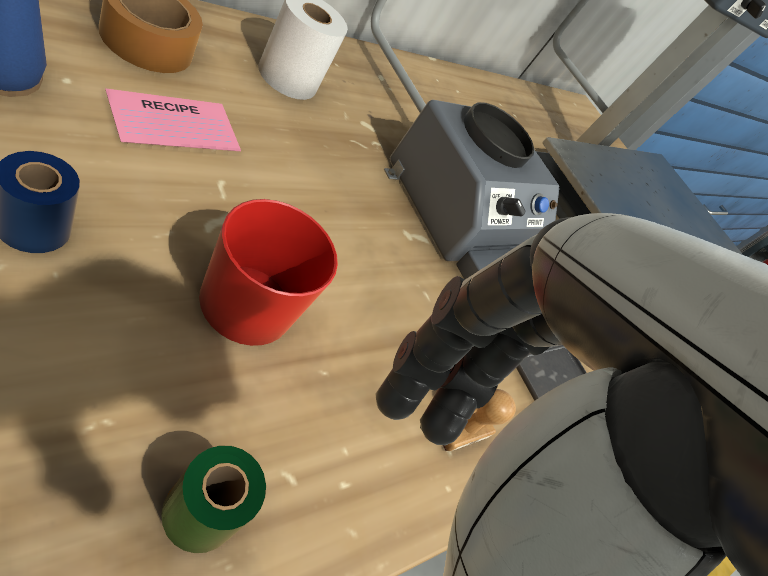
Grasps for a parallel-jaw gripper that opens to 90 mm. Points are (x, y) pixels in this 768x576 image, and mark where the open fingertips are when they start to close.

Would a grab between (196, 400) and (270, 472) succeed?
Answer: No

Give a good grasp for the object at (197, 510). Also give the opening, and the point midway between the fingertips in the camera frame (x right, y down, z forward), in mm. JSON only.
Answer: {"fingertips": [[171, 461], [252, 539]], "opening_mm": 76, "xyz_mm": [-116, 144, 381]}

